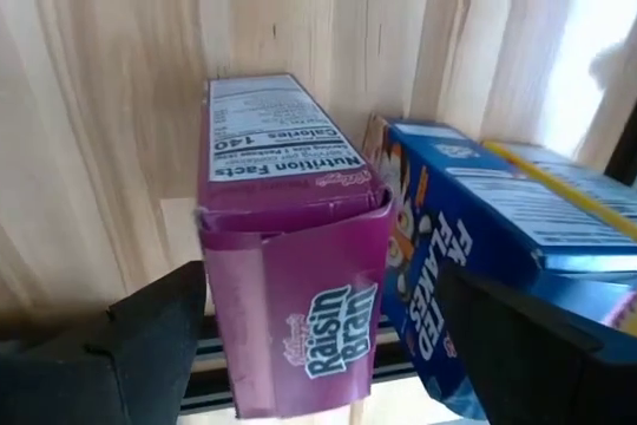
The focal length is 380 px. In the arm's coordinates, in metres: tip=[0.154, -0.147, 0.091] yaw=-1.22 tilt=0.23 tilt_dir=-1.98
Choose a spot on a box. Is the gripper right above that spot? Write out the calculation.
Box: at (296, 216)
Going straight down, the gripper lands at: (328, 278)
Error right in the image ≈ -0.013 m
Error up in the image ≈ 0.032 m
Image right, in the arm's axes = (cos(yaw), sin(yaw)) = (cos(-1.22), sin(-1.22)) = (0.344, -0.939)
Image up, in the arm's axes = (-sin(yaw), cos(yaw)) = (0.939, 0.344)
Move = error right × image right + error up × image up = -0.013 × (0.344, -0.939) + 0.032 × (0.939, 0.344) = (0.026, 0.023) m
Goal = tip + move = (0.154, -0.147) + (0.026, 0.023) = (0.180, -0.124) m
Distance to move = √(0.026² + 0.023²) = 0.035 m
Lined up (within 0.02 m)? 0.035 ≥ 0.02, so no
